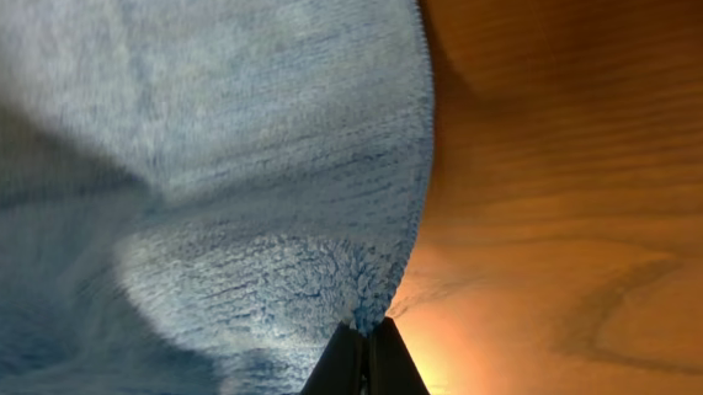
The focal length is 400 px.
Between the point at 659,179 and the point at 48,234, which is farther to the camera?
the point at 48,234

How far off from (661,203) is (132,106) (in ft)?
0.844

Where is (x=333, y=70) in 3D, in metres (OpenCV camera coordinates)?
(-0.008, -0.059, 0.186)

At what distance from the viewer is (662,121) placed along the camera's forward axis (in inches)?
6.23

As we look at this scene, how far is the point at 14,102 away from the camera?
0.237 m

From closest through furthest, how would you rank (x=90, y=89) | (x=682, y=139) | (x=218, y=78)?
1. (x=682, y=139)
2. (x=218, y=78)
3. (x=90, y=89)

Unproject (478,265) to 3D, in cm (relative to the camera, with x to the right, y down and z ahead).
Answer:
(5.9, 3.1, 18.3)

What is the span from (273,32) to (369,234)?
10.5 centimetres

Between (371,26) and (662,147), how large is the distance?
13.3cm

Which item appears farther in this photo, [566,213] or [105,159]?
[105,159]

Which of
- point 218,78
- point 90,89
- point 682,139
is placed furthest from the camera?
point 90,89

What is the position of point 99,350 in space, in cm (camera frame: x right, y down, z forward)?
(-14.5, 8.8, 23.2)

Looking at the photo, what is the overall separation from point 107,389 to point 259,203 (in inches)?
5.64

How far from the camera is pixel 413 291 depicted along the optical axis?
0.630 feet

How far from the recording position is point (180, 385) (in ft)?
0.711

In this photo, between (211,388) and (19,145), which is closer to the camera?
(211,388)

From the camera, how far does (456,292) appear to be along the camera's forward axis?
0.613 feet

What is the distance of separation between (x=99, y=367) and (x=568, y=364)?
252 millimetres

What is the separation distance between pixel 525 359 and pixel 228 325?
0.479 feet

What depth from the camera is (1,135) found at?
0.794 ft

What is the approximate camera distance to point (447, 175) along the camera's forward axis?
183mm

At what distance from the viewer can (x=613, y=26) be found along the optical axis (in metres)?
0.160

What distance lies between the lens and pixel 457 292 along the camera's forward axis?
0.612 ft
